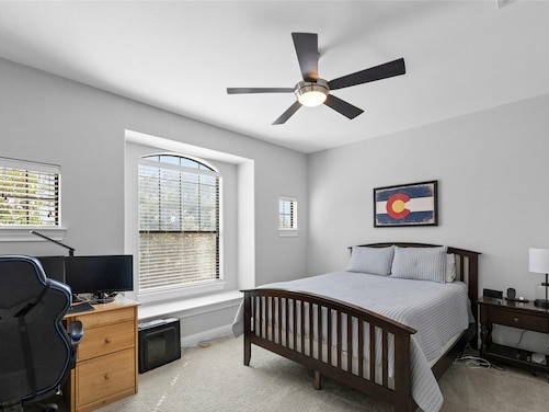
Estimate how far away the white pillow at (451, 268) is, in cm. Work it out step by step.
Edge pixels: (451, 253), (451, 282)
Real size ~ 33.4 cm
Size in pixels = 282 - 253 = 29 px
Focal length ~ 290 px
Depth = focal length * real size / size in pixels = 290 * 33.4 / 29 = 334.0 cm
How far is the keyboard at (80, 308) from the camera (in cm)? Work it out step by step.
Edge pixels: (67, 312), (94, 307)
Real size ~ 21.5 cm
Size in pixels = sqrt((94 - 67)**2 + (312 - 307)**2) = 27 px
Depth = focal length * real size / size in pixels = 290 * 21.5 / 27 = 230.9 cm
